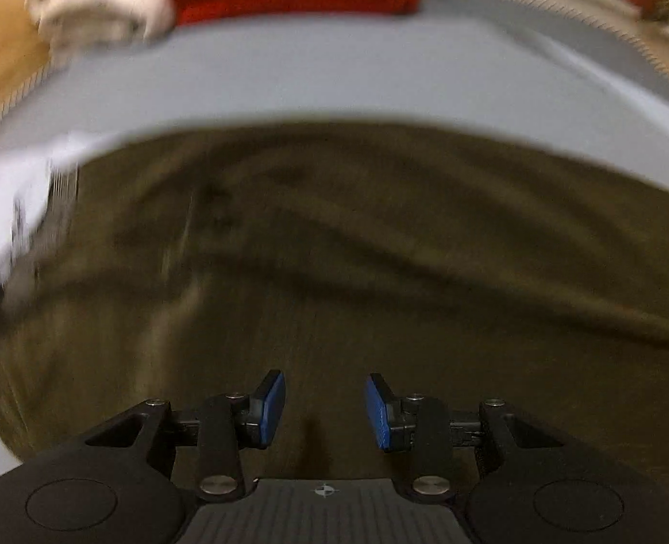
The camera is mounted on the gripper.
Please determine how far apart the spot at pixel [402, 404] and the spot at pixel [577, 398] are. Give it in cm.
It's about 18.1 cm.
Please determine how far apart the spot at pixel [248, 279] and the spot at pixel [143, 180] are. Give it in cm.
It's about 19.1 cm.
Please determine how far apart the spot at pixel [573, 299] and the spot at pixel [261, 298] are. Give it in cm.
It's about 23.0 cm.
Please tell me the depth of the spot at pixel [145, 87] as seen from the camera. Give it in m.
The camera is 0.528 m from the spot at pixel [145, 87].
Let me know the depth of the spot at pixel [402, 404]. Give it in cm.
Roughly 9.5 cm.
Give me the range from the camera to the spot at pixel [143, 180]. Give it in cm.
About 33.5 cm.
